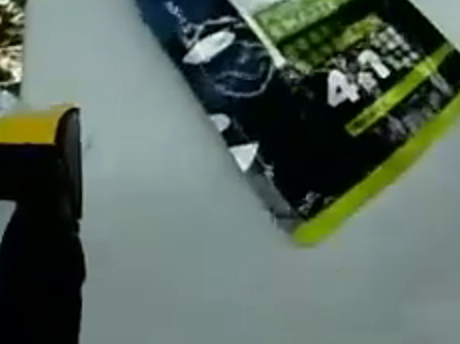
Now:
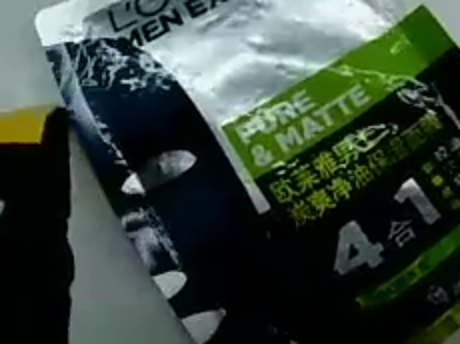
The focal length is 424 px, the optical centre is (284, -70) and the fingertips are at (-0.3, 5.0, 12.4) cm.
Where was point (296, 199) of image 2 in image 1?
[299, 57]
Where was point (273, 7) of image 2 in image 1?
out of view
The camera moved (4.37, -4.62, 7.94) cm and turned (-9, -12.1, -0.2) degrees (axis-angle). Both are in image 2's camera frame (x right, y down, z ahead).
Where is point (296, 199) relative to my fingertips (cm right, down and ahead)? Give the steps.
Same point in image 1: (299, 57)
Lens distortion: too large to triangulate
Depth ≈ 10.1 cm
Right of the camera ≈ 0.3 cm
Down from the camera ≈ 7.5 cm
From the fingertips = (right, down, depth) − fingertips = (0.3, 7.5, 10.1) − (-0.3, 5.0, 12.4) = (0.6, 2.5, -2.3) cm
Between the fingers? no
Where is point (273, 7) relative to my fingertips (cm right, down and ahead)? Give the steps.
Same point in image 1: out of view, so can't triangulate
Depth ≈ 13.7 cm
Right of the camera = (x − centre x) × depth / focal length = (273 − 284) × 13.7 / 424 = -0.4 cm
Down from the camera = (y − centre y) × depth / focal length = (7 − (-70)) × 13.7 / 424 = 2.5 cm
From the fingertips = (right, down, depth) − fingertips = (-0.4, 2.5, 13.7) − (-0.3, 5.0, 12.4) = (-0.1, -2.5, 1.3) cm
Between the fingers? no
